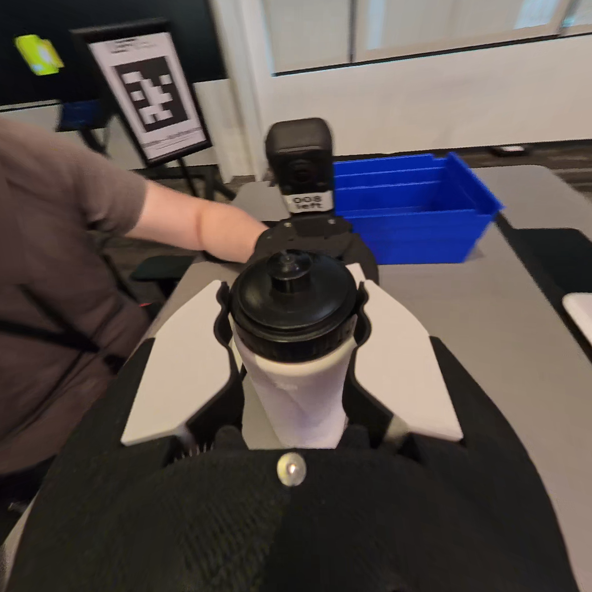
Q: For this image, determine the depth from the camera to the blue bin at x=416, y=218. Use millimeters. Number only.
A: 344
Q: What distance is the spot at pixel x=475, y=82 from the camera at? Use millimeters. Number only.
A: 2110
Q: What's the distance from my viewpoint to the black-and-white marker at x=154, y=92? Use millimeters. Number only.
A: 719
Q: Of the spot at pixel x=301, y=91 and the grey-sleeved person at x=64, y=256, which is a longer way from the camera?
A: spot at pixel x=301, y=91
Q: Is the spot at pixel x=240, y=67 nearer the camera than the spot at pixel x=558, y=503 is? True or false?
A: false
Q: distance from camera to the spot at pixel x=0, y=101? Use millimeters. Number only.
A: 1341
